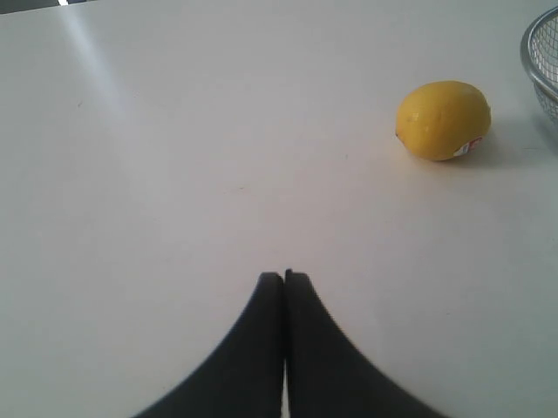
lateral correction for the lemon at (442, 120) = Right: 11 cm.
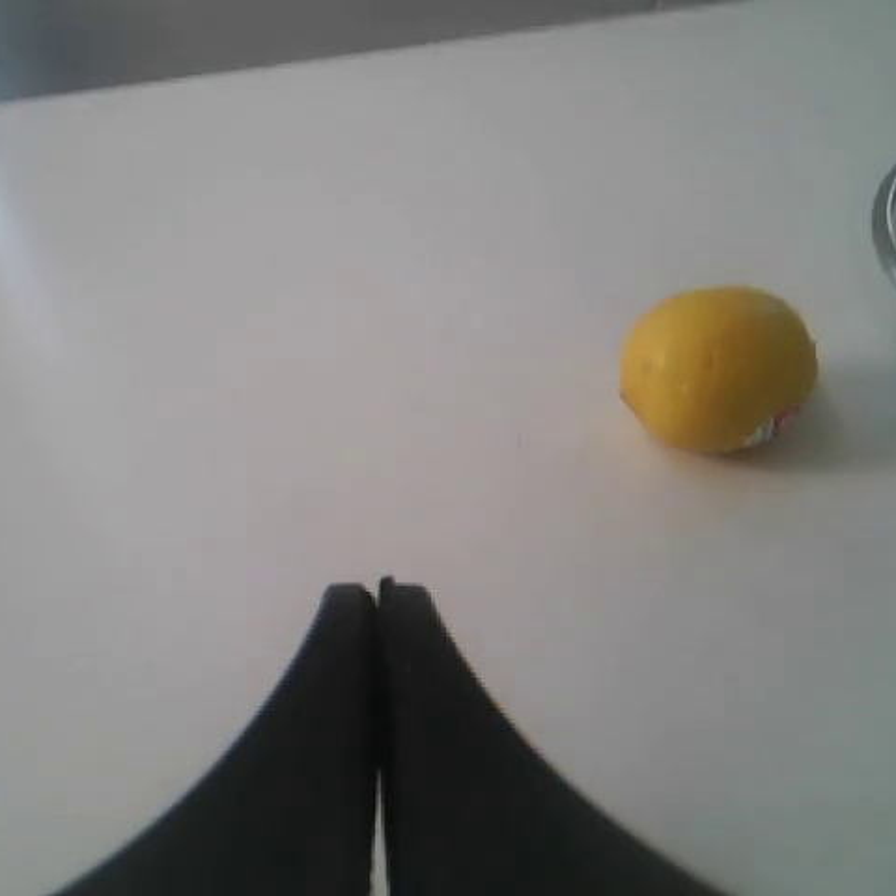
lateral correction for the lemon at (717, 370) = Right: 11 cm.
